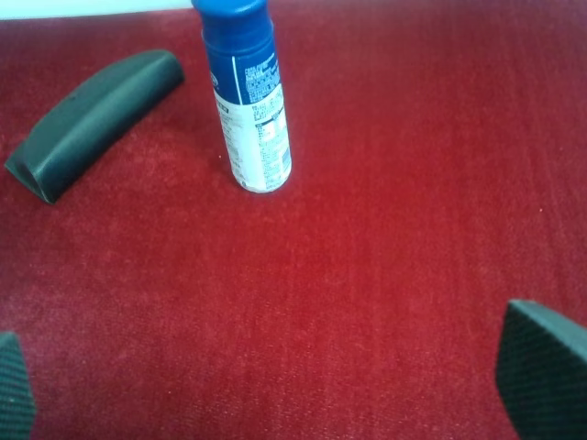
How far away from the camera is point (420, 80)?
0.540m

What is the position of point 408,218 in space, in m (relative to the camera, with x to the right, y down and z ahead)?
(0.088, -0.011, 0.452)

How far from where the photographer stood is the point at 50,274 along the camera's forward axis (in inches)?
17.46

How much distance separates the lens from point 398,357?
389 millimetres

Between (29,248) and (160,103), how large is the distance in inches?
7.15

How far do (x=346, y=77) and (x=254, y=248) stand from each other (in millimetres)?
210

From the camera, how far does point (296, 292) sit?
42.1 centimetres

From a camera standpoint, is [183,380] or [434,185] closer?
[183,380]

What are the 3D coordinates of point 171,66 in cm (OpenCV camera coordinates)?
(-12.0, -15.6, 53.3)

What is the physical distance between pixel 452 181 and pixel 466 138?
0.163 ft

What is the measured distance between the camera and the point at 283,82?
1.806ft

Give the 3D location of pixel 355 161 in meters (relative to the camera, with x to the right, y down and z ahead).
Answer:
(0.049, -0.061, 0.489)

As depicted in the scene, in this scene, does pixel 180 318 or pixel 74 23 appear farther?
pixel 74 23

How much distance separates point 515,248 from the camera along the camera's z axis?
1.415 feet

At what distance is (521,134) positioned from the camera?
0.495 m

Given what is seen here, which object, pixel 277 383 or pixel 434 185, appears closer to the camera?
pixel 277 383

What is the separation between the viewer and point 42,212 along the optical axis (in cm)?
47.9

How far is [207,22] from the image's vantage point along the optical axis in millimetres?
344

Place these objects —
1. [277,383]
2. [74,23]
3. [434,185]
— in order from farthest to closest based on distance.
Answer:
[74,23], [434,185], [277,383]

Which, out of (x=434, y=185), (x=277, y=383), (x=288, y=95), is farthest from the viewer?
(x=288, y=95)

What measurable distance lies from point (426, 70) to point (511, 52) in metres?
0.087

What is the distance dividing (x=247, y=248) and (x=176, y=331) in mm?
84

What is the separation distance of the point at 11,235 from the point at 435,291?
0.343 meters
